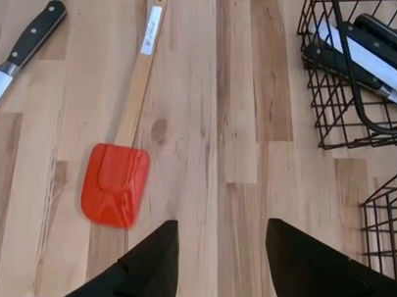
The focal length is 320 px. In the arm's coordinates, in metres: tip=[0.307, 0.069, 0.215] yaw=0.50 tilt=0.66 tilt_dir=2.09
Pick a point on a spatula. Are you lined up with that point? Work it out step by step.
Spatula: pixel (115, 184)
Going straight down, the gripper lands at: (210, 261)
Gap right in the picture ≈ -0.098 m
Gap up in the picture ≈ 0.075 m
Picture right, in the arm's axes = (cos(yaw), sin(yaw)) = (cos(0.50), sin(0.50)) = (0.878, 0.479)
Picture up, in the arm's axes = (-sin(yaw), cos(yaw)) = (-0.479, 0.878)
Move = gap right × picture right + gap up × picture up = -0.098 × (0.878, 0.479) + 0.075 × (-0.479, 0.878) = (-0.122, 0.019) m
New position = tip + move = (0.307, 0.069) + (-0.122, 0.019) = (0.185, 0.088) m
Length of the move = √((-0.122)² + 0.019²) = 0.123 m
Lined up (within 0.02 m)? 0.123 ≥ 0.02, so no
